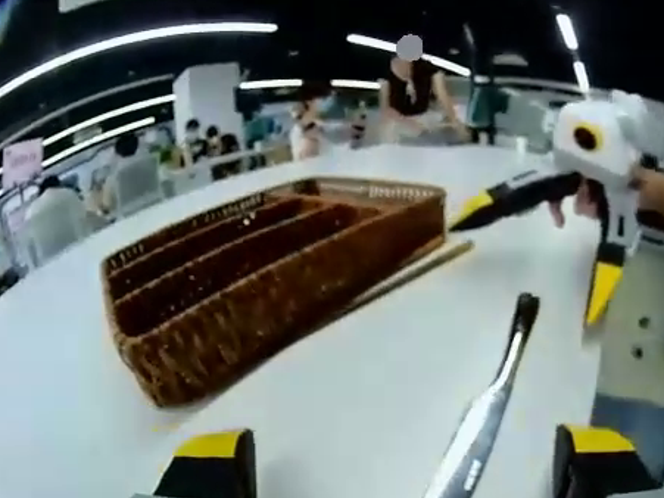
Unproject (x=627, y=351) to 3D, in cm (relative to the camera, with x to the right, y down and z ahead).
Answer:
(128.4, 40.0, 84.9)

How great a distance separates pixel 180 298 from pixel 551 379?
0.896ft

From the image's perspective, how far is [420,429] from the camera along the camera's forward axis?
0.415 ft

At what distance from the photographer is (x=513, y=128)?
13.699ft

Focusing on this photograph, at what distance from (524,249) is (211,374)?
0.32 m

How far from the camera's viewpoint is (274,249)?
0.30 meters

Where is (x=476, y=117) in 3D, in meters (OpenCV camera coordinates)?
(0.798, -0.814, 1.590)

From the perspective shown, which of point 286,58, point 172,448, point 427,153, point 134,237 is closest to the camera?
point 172,448

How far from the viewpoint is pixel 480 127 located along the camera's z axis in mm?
1624

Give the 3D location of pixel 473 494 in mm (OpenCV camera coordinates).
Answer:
(54, 99, 88)

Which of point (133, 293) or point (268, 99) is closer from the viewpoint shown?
point (133, 293)

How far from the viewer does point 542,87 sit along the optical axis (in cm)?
364.1

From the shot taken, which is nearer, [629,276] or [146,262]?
[146,262]

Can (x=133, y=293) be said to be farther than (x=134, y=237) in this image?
No

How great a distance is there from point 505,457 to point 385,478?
0.06m

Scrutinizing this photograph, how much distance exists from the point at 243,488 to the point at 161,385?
0.11 meters

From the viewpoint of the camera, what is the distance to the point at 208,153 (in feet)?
10.29

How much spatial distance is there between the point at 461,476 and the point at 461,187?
55.5 cm

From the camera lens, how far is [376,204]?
42.6 cm

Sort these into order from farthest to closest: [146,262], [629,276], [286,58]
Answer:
[286,58], [629,276], [146,262]

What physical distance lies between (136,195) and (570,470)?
2.52m

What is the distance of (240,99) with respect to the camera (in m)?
3.81

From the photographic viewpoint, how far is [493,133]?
1.67 meters
